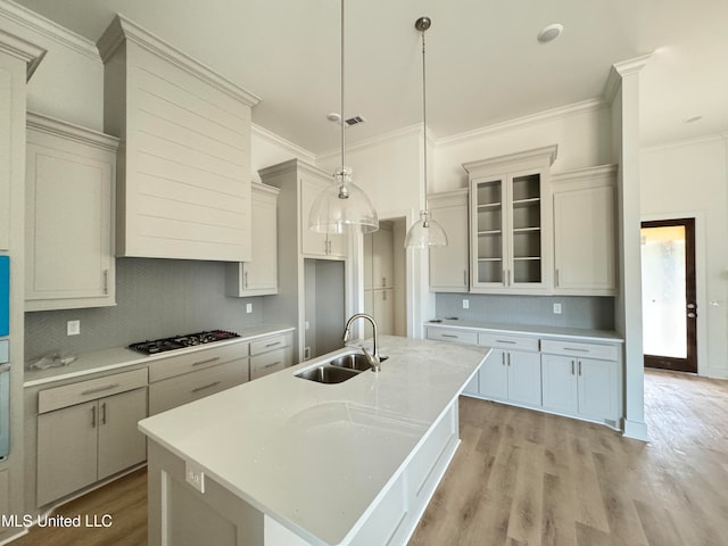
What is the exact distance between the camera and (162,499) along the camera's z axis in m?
1.24

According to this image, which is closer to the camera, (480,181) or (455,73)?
(455,73)

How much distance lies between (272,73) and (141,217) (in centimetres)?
169

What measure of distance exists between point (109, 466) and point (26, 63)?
8.38 ft

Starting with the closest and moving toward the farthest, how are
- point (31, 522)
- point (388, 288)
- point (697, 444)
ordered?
1. point (31, 522)
2. point (697, 444)
3. point (388, 288)

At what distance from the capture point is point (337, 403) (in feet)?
4.73

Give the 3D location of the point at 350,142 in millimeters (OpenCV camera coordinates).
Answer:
(-178, -1776, 4109)

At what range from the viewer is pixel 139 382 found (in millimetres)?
2184

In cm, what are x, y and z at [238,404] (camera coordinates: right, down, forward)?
(-60, 63, 144)

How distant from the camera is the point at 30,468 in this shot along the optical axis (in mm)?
1767

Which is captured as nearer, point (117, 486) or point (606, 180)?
point (117, 486)

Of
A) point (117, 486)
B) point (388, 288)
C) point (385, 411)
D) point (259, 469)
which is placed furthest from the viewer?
point (388, 288)

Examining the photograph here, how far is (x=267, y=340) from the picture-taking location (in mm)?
3191

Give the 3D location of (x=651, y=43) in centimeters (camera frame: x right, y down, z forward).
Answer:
(228, -182, 239)

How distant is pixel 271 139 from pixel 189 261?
1.89 metres

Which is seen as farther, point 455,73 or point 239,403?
point 455,73

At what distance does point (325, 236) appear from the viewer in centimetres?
381

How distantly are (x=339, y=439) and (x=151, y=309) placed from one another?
2408 millimetres

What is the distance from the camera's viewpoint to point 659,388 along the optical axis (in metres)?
3.75

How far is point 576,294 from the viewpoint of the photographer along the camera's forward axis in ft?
10.2

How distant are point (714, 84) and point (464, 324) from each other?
3365 mm

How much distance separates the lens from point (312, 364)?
6.64 ft

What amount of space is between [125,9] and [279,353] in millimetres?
3037
